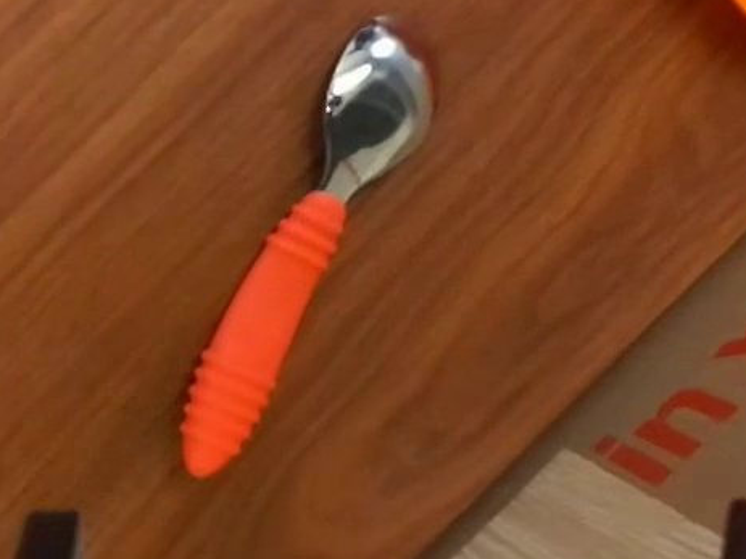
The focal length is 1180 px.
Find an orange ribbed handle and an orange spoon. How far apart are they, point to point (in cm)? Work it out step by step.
Orange ribbed handle: at (256, 331), depth ≈ 32.4 cm
Orange spoon: at (377, 92), depth ≈ 30.8 cm
Gap across the image ≈ 6.8 cm
Depth gap = 32.4 − 30.8 = 1.6 cm
Distance = √(gap across the image² + depth gap²) = √(6.8² + 1.6²) = 7.0 cm
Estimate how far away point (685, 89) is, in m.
0.342
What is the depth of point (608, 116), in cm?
33.9
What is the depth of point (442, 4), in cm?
31.6
